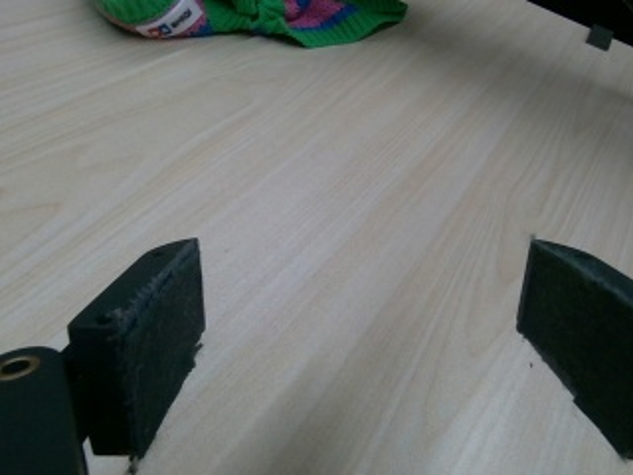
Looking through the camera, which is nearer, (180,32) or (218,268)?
(218,268)

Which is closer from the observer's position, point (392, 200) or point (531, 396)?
point (531, 396)

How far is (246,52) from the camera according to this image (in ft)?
0.89

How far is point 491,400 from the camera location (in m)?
0.16

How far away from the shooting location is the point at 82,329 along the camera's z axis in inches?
2.47

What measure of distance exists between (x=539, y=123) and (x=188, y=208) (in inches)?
9.13

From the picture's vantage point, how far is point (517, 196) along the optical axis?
23.1 centimetres

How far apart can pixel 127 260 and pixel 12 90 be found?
0.12 metres

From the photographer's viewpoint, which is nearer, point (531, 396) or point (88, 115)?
point (531, 396)

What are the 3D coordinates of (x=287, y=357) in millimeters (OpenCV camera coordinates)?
(-10, 43, 154)

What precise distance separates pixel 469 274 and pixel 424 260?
0.84 inches

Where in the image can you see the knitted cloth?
(281, 16)

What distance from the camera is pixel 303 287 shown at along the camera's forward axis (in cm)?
17.3

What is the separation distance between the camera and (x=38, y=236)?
16.7 cm

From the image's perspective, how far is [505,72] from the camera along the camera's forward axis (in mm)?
316

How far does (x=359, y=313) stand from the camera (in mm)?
170

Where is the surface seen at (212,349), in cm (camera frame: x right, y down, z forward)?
(-3.7, 3.9, 15.2)

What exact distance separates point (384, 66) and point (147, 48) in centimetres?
15.1
